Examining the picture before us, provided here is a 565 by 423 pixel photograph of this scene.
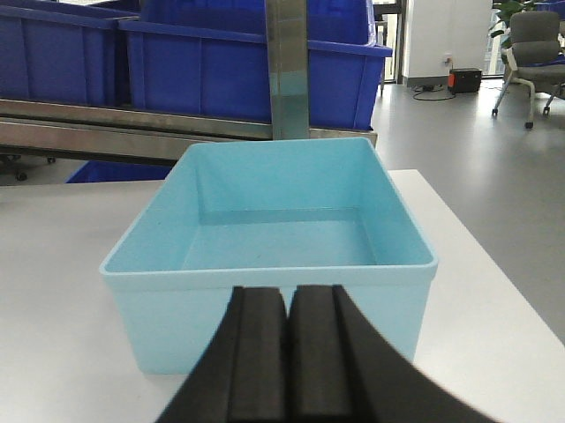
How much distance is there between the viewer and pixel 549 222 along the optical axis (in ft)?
6.104

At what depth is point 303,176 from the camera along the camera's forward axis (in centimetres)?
60.0

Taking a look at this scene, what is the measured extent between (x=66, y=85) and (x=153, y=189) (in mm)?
263

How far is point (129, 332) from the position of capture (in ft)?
1.105

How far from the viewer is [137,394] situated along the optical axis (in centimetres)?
34.2

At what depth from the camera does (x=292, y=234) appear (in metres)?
0.553

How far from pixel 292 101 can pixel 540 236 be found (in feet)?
4.898

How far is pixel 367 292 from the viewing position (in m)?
0.314

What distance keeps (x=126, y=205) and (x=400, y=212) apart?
0.425 metres

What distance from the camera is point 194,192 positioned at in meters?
0.573

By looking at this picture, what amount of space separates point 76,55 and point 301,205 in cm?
48.2

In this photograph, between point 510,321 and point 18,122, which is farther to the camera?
point 18,122

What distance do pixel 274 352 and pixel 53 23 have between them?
0.820 metres

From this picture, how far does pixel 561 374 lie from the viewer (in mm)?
345

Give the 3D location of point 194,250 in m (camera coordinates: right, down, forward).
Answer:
(-0.104, 0.063, 0.529)

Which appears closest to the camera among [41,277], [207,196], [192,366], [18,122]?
[192,366]

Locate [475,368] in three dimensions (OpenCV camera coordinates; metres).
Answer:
(0.157, 0.138, 0.356)

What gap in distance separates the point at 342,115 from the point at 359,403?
0.791 metres

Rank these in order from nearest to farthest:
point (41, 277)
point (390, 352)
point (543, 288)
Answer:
point (390, 352) → point (41, 277) → point (543, 288)

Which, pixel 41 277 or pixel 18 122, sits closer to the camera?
pixel 41 277

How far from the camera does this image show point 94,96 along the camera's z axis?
30.99 inches

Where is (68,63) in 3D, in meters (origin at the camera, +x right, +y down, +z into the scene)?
(-0.368, -0.235, 0.763)
